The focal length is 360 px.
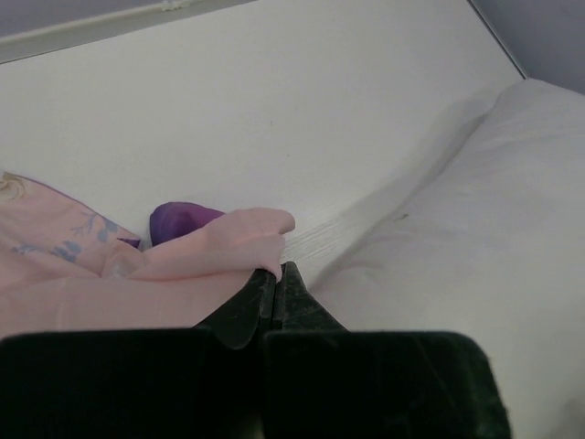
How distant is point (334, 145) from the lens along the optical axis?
1.600ft

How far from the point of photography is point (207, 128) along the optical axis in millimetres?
453

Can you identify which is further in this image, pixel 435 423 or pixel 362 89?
pixel 362 89

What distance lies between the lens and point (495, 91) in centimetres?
58.5

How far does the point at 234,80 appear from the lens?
18.93 inches

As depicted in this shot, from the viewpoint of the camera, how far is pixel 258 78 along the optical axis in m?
0.491

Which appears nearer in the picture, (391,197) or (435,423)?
(435,423)

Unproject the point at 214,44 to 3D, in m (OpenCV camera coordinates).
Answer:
(-0.111, -0.249, 0.490)

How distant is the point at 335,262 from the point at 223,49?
12.91 inches

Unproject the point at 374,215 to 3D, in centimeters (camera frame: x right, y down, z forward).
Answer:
(10.5, -1.2, 47.3)

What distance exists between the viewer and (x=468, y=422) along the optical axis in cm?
2.9

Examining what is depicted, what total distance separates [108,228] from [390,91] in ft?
1.409

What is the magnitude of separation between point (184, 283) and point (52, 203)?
189 mm

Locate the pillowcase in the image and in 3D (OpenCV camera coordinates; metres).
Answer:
(90, 275), at (-0.199, 0.050, 0.347)

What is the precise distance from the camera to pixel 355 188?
0.478 meters

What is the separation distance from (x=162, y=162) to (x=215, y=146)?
2.63 inches

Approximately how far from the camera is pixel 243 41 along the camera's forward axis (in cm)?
50.2

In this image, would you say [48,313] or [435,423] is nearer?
[435,423]
